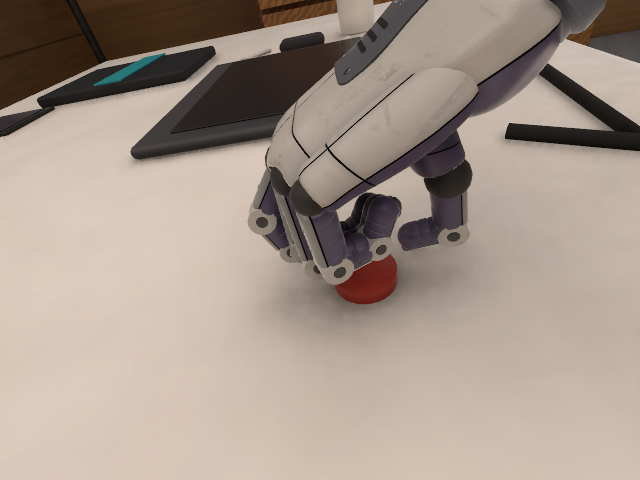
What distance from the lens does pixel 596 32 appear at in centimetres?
286.0

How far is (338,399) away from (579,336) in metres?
0.119

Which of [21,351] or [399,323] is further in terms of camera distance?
[21,351]

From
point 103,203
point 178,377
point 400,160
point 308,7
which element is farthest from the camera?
point 308,7

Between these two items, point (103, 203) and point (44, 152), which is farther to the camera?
point (44, 152)

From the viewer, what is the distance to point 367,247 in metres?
0.145

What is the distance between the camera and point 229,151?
0.420 m

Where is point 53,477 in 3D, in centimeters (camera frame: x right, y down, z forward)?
(-12.1, 10.8, 15.7)

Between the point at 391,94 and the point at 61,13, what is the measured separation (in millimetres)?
3723

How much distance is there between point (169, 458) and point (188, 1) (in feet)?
11.289

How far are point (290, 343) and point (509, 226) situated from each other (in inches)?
6.42

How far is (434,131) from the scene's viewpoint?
10.6 cm

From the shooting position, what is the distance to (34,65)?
239.5cm

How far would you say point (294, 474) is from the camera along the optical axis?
14.0 cm

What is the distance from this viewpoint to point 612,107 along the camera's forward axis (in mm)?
307

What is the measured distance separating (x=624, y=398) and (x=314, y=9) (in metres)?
2.427

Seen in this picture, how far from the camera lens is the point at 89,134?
0.591 m

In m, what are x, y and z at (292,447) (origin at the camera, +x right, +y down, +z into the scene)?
(-0.012, 0.090, 0.148)

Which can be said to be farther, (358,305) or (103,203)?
(103,203)

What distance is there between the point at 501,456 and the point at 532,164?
23.4cm

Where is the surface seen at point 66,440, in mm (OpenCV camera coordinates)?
(-125, 99, 169)

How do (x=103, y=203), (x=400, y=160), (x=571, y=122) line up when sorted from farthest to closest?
(x=103, y=203) → (x=571, y=122) → (x=400, y=160)

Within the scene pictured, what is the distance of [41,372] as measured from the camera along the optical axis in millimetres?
205
